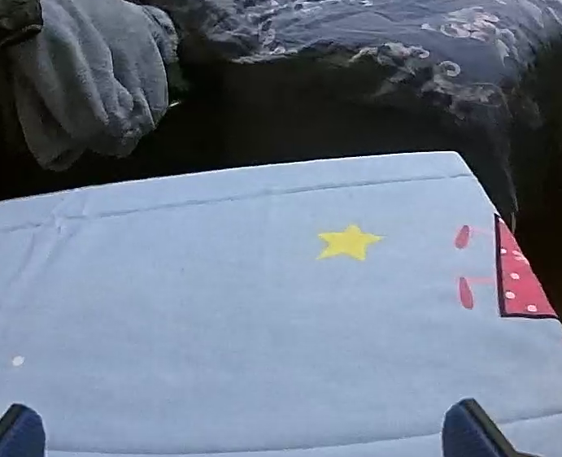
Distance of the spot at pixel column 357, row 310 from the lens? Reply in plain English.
Seen from the camera, the spot at pixel column 357, row 310 lies at a depth of 31.0 cm.

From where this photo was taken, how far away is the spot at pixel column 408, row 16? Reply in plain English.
The z-distance from the camera to the spot at pixel column 408, row 16 is 76.0 cm.

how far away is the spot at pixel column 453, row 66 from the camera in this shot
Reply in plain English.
The depth of the spot at pixel column 453, row 66 is 62.6 cm.

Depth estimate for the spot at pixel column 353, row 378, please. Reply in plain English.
The spot at pixel column 353, row 378 sits 26.3 cm from the camera.

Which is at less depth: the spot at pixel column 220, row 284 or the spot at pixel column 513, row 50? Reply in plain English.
Measured from the camera, the closer of the spot at pixel column 220, row 284 and the spot at pixel column 513, row 50 is the spot at pixel column 220, row 284.

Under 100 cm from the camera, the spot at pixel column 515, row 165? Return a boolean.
True

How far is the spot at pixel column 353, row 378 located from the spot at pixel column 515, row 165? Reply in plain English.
As the crow flies, the spot at pixel column 353, row 378 to the spot at pixel column 515, row 165 is 53.8 cm.

